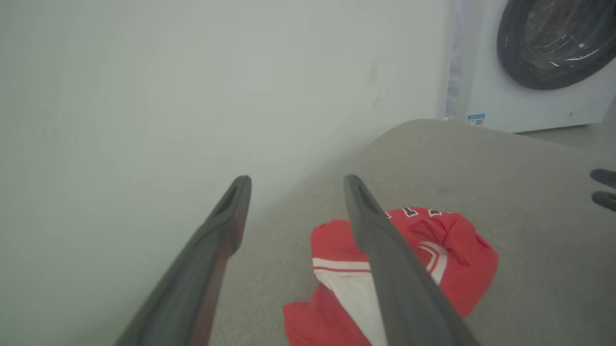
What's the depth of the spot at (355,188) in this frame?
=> approximately 3.7 inches
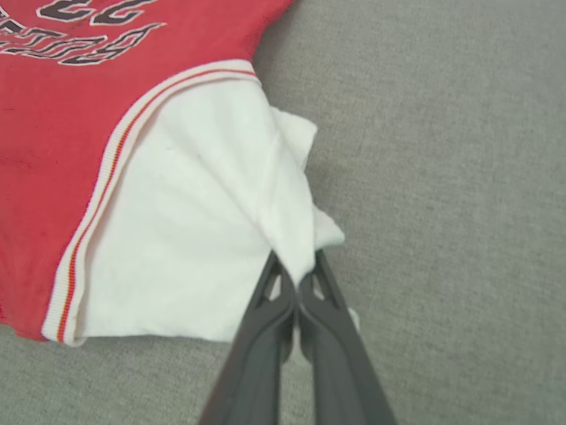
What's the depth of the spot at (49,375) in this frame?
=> approximately 6.9 inches
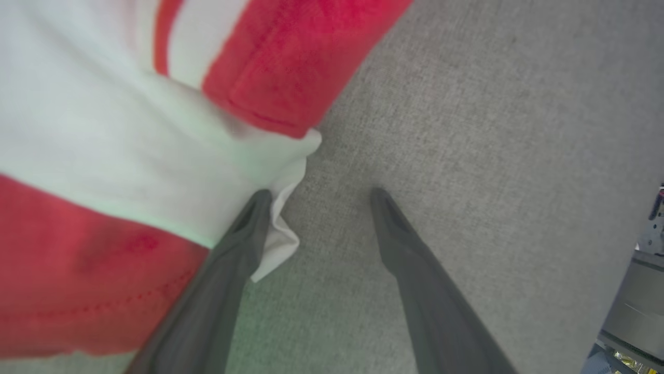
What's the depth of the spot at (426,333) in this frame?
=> approximately 2.3 inches
